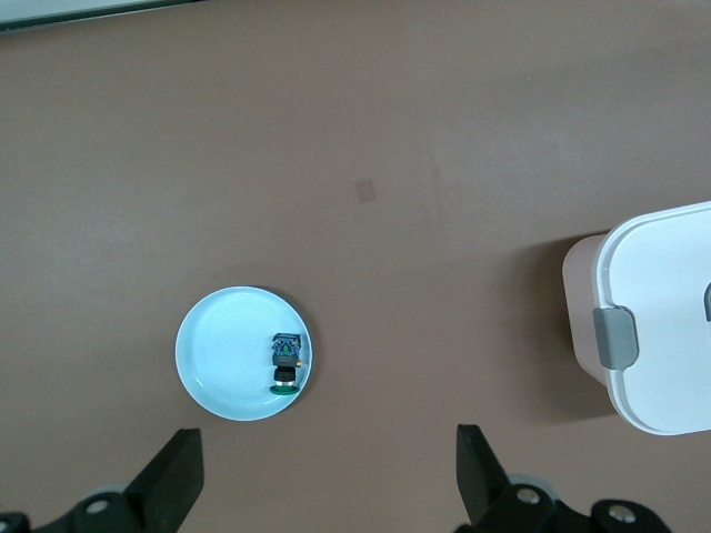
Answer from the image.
What's the camera's distance to the plate?
A) 28.7 cm B) 59.7 cm
B
I'd like to know the width of the plate.
A) 18.7 cm B) 9.6 cm
A
which is deeper the box or the switch
A) the box B) the switch
B
